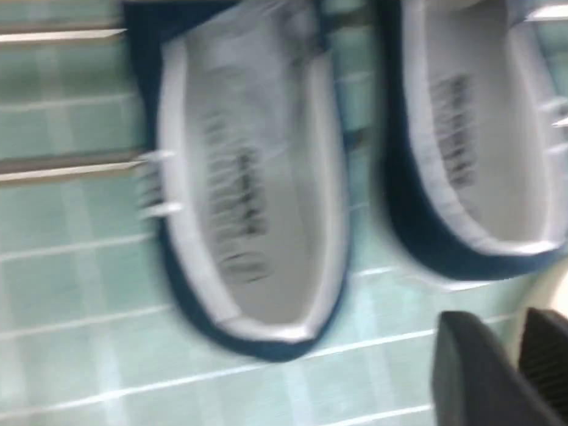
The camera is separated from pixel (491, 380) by 9.0 cm.
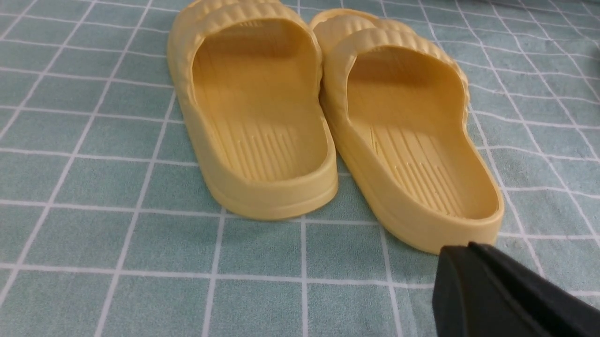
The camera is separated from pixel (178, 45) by 28.4 cm.
